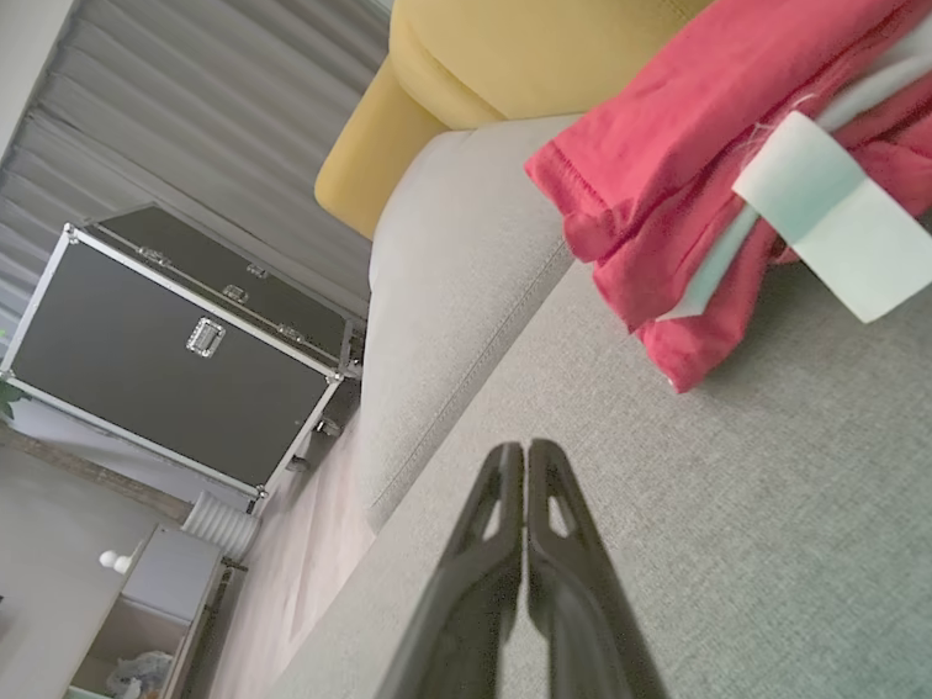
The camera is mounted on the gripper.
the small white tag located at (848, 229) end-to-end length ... 5.6 centimetres
